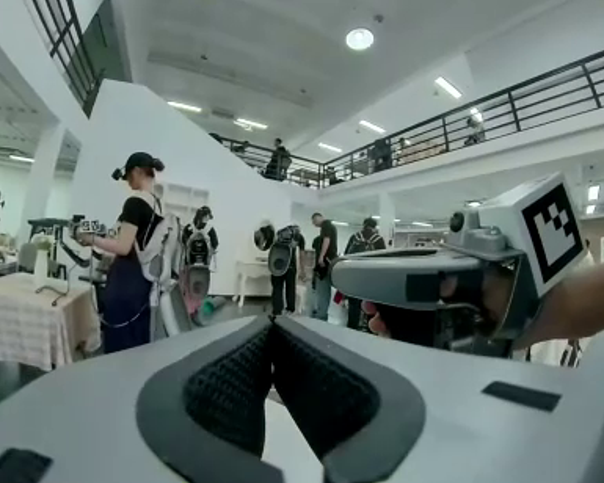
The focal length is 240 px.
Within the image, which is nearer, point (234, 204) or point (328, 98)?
point (234, 204)

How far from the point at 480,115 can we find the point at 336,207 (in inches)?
181.84

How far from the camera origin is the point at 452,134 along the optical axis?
4.614m

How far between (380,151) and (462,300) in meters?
6.859

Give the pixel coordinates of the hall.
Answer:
[132,251]

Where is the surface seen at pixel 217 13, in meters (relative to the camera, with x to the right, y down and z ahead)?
(-1.952, -5.551, 3.926)

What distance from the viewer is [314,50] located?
525.1 cm

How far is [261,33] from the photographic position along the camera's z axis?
4673 millimetres

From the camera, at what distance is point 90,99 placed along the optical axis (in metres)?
3.028

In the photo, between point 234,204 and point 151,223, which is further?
point 234,204

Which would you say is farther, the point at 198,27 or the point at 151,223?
the point at 198,27

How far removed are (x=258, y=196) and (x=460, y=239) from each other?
205.45 inches

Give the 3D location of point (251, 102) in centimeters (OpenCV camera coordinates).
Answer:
(-175.4, -502.5, 748.9)

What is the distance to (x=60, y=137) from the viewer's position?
2241 millimetres

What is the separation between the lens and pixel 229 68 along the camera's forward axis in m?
5.849

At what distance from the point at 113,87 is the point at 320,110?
668.8cm

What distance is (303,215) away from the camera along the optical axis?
7.031m

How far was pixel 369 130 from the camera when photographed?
881.7cm
